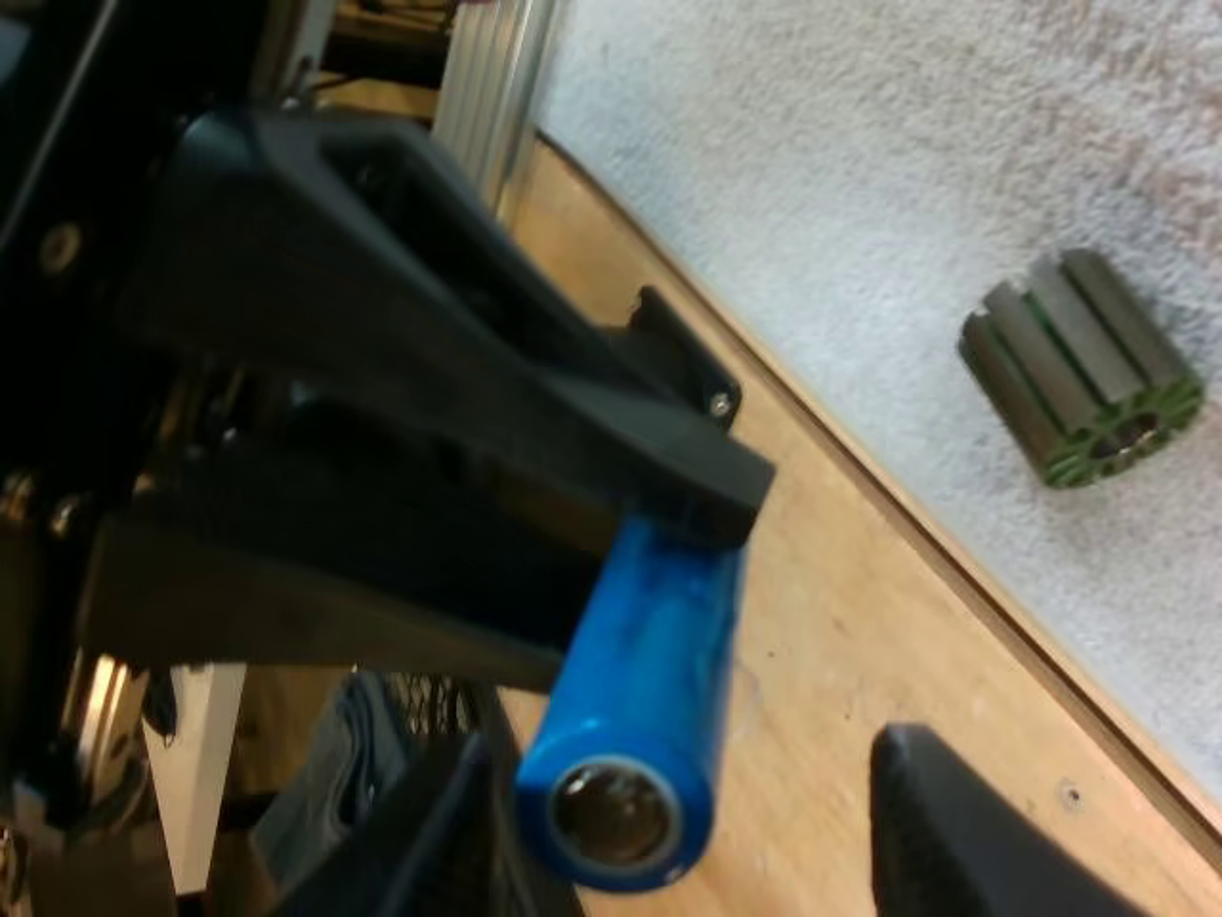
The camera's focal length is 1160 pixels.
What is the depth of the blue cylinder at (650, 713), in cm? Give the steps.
True size ≈ 1.6 cm
Edges: (557, 685), (723, 736)
Size in the image = √((723 - 557)² + (736 - 685)²) = 174 px
Depth = focal length · true size / size in the image = 1160 · 1.6 / 174 = 10.7 cm
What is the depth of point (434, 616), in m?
0.146
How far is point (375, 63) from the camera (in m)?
1.459
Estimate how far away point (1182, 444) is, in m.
0.271
